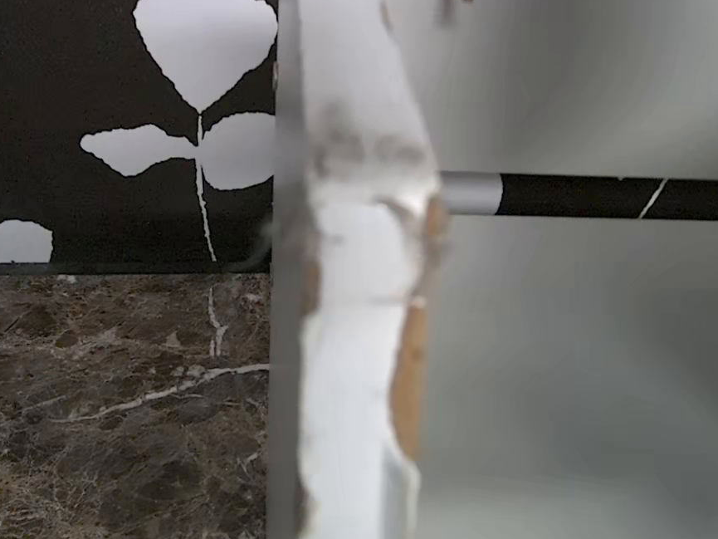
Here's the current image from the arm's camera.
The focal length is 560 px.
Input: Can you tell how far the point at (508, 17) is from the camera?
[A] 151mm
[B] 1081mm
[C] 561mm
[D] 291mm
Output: A
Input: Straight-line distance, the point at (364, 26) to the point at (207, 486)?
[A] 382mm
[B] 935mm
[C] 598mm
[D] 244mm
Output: A
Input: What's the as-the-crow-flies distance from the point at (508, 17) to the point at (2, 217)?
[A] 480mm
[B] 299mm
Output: A
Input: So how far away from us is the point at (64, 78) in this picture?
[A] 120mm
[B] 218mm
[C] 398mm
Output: C
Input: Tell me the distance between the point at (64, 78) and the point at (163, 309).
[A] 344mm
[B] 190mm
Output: B
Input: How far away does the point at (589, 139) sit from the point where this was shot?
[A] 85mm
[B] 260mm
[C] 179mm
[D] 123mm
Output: C
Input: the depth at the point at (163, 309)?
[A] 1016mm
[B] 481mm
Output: B
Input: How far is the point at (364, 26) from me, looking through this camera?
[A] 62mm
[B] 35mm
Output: A
